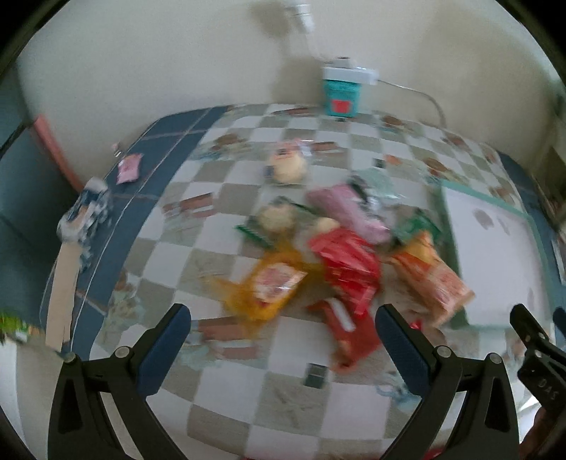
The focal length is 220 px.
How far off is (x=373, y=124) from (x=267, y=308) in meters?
0.461

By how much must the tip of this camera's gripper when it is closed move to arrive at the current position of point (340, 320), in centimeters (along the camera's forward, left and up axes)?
(6.2, -5.6, -3.9)

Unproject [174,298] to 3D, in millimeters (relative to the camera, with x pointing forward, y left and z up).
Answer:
(242, 135, -68)

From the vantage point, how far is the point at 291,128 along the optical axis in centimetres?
42.1

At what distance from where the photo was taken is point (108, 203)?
32.8 cm

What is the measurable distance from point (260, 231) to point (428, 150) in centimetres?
40.6

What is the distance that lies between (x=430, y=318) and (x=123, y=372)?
0.279 metres

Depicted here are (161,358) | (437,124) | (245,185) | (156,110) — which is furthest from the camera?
(156,110)

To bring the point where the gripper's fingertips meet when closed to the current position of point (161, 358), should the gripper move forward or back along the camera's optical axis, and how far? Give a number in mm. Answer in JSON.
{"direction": "back", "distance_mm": 61}

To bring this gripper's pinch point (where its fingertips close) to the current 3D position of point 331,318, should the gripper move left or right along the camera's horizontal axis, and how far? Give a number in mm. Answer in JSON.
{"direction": "right", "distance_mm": 47}

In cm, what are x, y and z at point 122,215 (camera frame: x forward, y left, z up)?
(32.9, 30.2, 5.3)

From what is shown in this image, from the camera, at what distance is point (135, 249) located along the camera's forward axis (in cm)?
28.6

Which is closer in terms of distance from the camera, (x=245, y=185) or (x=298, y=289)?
(x=298, y=289)

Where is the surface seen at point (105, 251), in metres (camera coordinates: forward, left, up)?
(0.290, 0.311, -0.015)

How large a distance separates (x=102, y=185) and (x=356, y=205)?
0.490m

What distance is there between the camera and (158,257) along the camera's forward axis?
275 mm

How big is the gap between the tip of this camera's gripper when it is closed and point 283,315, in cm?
10.3

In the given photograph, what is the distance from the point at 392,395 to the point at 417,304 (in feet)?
0.337

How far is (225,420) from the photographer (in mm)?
163

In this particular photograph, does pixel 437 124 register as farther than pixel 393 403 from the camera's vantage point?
Yes

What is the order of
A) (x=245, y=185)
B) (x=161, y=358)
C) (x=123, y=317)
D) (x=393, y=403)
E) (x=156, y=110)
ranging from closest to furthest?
(x=161, y=358) → (x=393, y=403) → (x=123, y=317) → (x=245, y=185) → (x=156, y=110)

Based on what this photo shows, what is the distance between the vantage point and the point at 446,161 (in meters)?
0.345

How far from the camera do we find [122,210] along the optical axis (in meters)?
0.337

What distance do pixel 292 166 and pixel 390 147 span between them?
9.08 inches

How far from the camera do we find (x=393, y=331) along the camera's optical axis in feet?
0.274

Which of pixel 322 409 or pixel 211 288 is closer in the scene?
pixel 322 409

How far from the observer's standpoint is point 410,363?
66 mm
